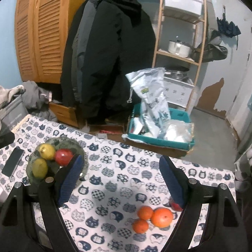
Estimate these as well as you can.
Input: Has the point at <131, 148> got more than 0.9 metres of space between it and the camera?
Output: No
